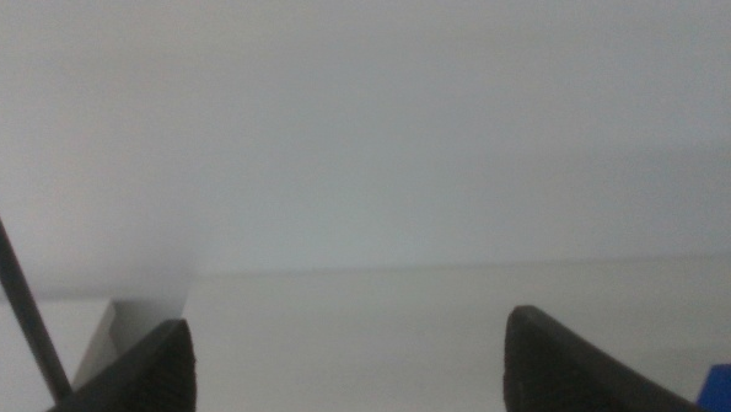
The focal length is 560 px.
- Vertical direction from the gripper's centerline to the blue cube located at 720,386 in wrist view: down
- end effector to the blue cube located at 720,386 axial (centimetres): 23
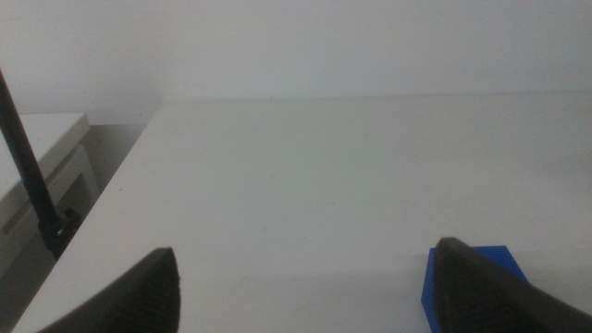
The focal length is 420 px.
- end effector to the dark thin stand located at 28,176 axial (centimetres): 28
